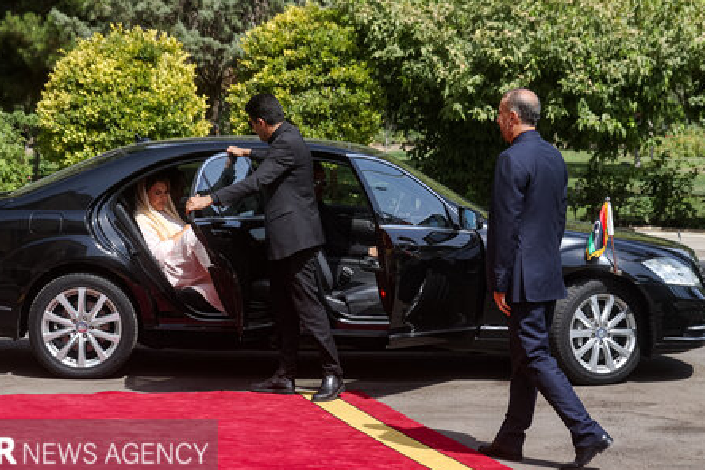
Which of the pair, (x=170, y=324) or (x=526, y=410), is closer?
(x=526, y=410)

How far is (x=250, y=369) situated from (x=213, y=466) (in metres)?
3.13

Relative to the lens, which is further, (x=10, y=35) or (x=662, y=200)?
(x=10, y=35)

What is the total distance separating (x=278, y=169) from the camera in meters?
7.88

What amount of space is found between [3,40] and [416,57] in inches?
775

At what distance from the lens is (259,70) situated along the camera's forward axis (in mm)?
25503

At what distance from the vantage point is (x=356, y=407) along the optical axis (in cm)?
793

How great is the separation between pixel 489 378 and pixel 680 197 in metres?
21.4

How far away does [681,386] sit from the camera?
29.2 ft

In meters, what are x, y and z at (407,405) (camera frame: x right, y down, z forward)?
(0.36, 1.11, 8.10)

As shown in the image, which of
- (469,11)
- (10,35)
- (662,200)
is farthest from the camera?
(10,35)

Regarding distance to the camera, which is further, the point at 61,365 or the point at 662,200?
the point at 662,200

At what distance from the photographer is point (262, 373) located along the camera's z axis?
9.21m

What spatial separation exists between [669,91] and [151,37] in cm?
1130

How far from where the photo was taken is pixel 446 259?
8.36 meters

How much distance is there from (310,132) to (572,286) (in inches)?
631

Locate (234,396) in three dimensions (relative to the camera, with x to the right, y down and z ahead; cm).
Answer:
(-78, 106, 819)

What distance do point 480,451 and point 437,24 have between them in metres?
18.8

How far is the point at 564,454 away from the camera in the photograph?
677 centimetres

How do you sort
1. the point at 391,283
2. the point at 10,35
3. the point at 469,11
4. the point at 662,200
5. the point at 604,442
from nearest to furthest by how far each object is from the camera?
the point at 604,442
the point at 391,283
the point at 469,11
the point at 662,200
the point at 10,35

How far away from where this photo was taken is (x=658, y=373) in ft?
30.9

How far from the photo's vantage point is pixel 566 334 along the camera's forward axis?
8681mm

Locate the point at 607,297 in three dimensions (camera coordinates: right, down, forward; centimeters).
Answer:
(179, 44, 877)
